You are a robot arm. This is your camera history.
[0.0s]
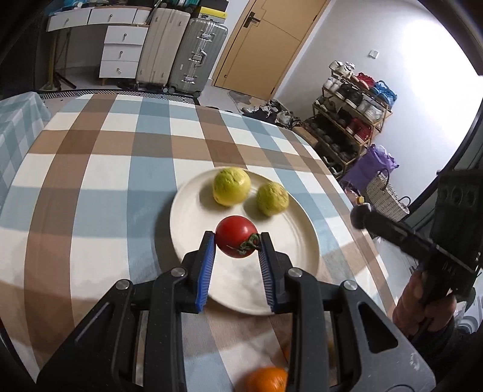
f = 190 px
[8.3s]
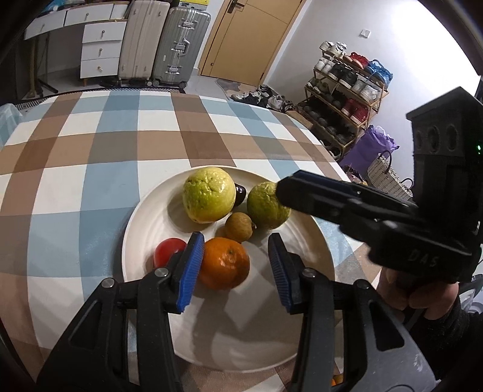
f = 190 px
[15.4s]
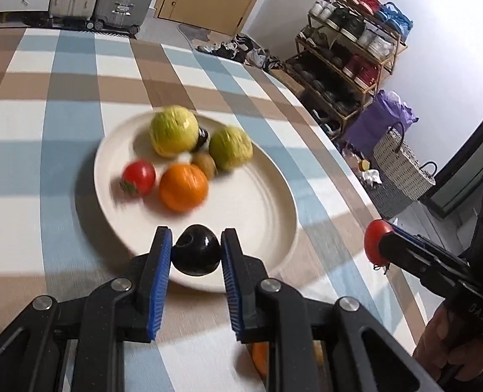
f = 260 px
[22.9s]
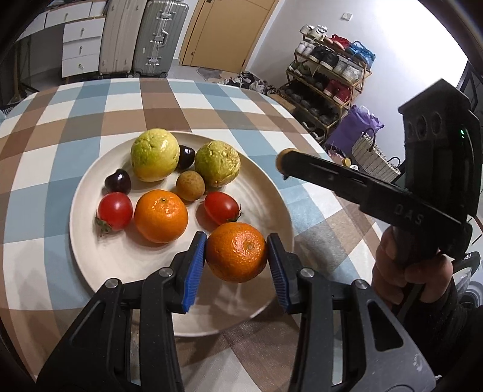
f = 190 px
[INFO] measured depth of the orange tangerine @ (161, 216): 11.8 cm
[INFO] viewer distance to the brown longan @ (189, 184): 15.7 cm
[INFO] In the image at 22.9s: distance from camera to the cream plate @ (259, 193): 20.1 cm
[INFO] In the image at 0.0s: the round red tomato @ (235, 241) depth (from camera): 11.6 cm
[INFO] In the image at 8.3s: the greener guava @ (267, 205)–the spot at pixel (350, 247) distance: 17.2 cm
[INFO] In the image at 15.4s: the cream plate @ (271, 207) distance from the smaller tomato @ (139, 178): 14.1 cm
